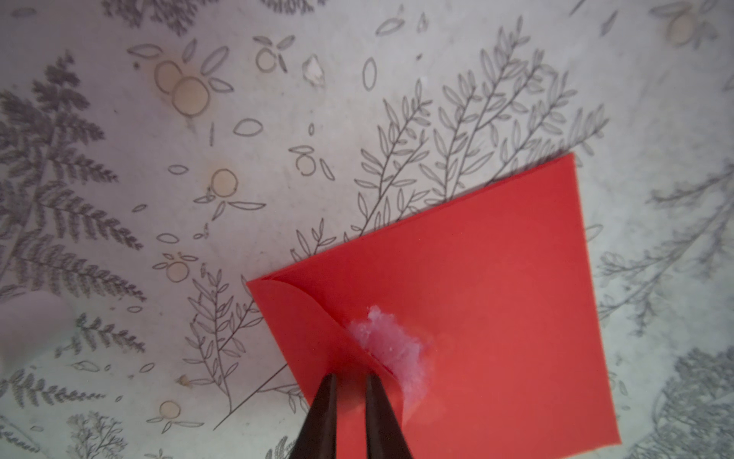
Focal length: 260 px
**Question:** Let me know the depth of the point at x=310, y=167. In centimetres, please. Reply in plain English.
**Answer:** The camera is separated from the point at x=310, y=167 by 7.6 cm.

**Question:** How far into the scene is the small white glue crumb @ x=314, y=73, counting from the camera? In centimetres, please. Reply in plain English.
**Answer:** In this image, the depth of the small white glue crumb @ x=314, y=73 is roughly 7.0 cm.

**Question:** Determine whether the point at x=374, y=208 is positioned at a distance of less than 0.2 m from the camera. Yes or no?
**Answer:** yes

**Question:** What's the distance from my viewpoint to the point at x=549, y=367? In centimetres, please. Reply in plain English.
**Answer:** The point at x=549, y=367 sits 9.2 cm from the camera.

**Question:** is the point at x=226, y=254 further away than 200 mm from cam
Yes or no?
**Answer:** no

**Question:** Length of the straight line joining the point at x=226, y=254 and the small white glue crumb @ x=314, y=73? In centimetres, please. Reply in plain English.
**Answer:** From the point at x=226, y=254 to the small white glue crumb @ x=314, y=73 it is 5.8 cm.

